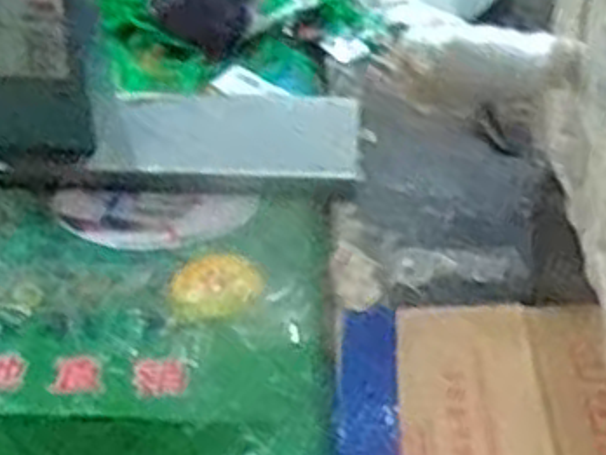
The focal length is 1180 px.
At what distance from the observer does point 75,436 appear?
844 mm

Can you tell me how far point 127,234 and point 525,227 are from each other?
1.130ft

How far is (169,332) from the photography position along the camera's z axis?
0.928 metres

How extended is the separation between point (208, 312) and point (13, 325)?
0.507 ft

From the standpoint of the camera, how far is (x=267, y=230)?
3.359 ft

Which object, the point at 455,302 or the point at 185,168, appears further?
the point at 185,168

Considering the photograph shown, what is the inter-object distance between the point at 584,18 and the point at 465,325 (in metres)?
0.262

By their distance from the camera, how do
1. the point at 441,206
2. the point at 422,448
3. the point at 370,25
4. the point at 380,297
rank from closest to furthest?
the point at 422,448, the point at 380,297, the point at 441,206, the point at 370,25

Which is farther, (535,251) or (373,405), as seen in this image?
(535,251)

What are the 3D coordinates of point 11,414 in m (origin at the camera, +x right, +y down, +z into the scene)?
(-0.203, 0.130, 0.817)

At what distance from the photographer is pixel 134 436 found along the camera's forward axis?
85.4cm

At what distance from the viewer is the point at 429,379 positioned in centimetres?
87.9

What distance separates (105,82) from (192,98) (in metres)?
0.097

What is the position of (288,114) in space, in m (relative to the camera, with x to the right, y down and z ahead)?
(-0.015, -0.115, 1.192)

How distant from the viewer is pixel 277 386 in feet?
2.870

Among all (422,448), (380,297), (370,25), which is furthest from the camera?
(370,25)

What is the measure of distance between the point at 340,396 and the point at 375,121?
38.4 cm

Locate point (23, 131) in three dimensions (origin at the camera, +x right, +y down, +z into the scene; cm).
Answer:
(-26.7, -9.1, 111.2)

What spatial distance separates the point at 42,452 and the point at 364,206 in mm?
366

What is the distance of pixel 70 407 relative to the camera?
837 mm

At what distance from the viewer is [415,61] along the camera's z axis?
96.8 cm

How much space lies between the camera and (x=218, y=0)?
1.288 meters

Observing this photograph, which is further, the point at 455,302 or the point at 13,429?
the point at 455,302
